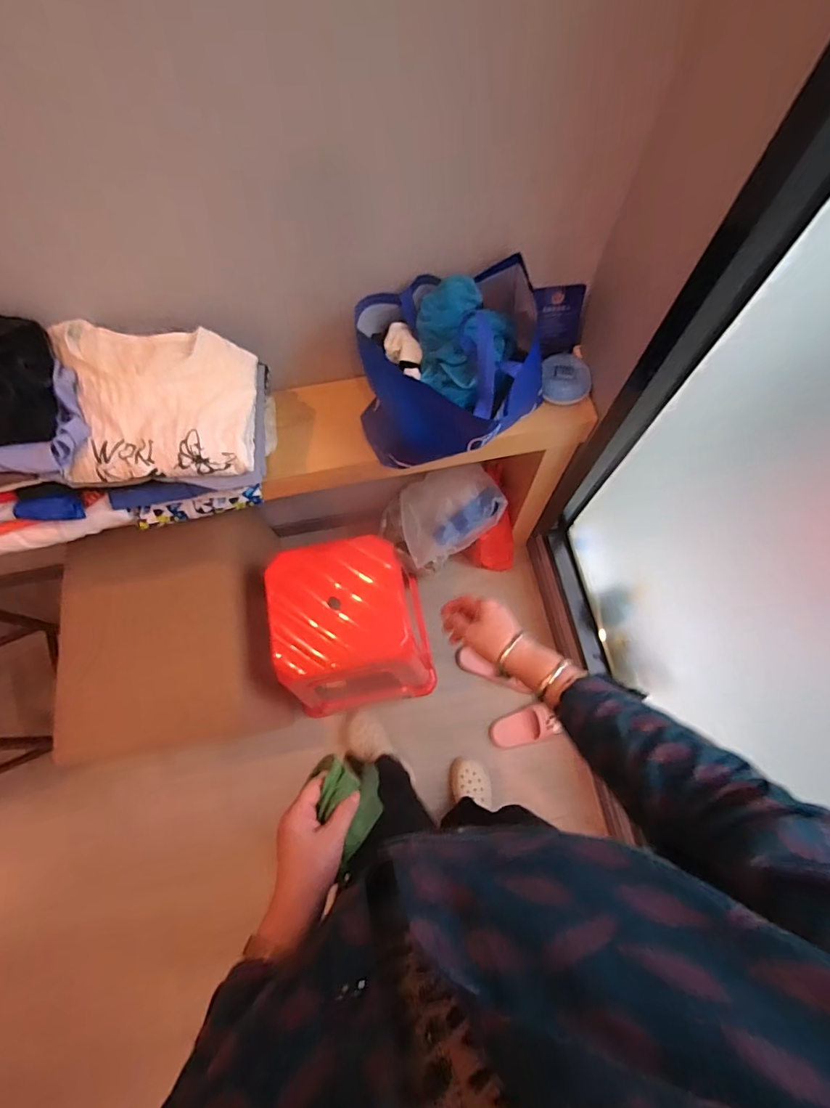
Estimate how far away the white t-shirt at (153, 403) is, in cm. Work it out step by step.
Opposite edges: (58, 360), (258, 360)
Physical size ≈ 28.9 cm
Size in the image = 258 − 58 = 200 px
Focal length ≈ 470 px
Depth = focal length × physical size / size in the image = 470 × 28.9 / 200 = 67.9 cm
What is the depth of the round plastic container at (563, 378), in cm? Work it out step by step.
Opposite edges: (566, 353), (566, 406)
Physical size ≈ 9.6 cm
Size in the image = 406 − 353 = 53 px
Depth = focal length × physical size / size in the image = 470 × 9.6 / 53 = 85.1 cm
